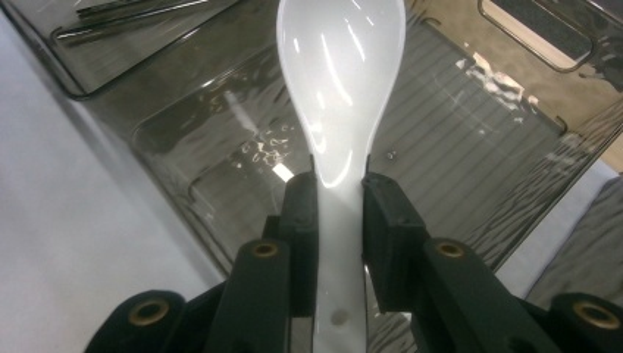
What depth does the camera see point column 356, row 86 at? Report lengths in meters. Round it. approx. 0.09m
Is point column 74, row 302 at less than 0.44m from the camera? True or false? true
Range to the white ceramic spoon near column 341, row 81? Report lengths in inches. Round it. approx. 3in
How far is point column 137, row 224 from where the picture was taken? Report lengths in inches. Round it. approx. 8in
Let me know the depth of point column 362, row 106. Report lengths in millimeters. approx. 88mm
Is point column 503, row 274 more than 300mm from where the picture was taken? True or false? false
